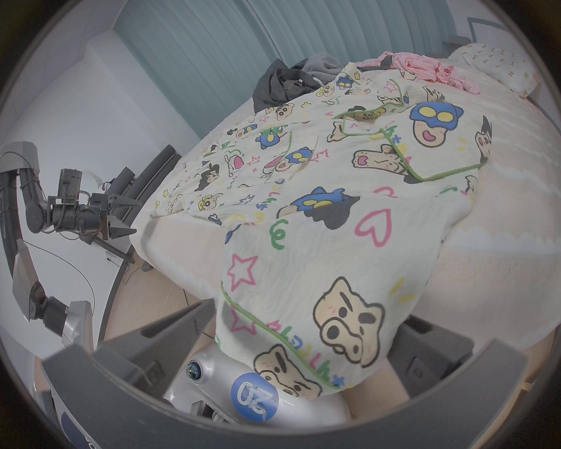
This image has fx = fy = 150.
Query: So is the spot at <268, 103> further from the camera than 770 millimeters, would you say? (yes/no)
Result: no
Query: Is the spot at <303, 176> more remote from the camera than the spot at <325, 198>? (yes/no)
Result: yes
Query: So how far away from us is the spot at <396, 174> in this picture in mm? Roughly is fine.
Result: ~100 millimeters
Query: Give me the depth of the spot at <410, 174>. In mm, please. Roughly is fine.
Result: ~94 millimeters
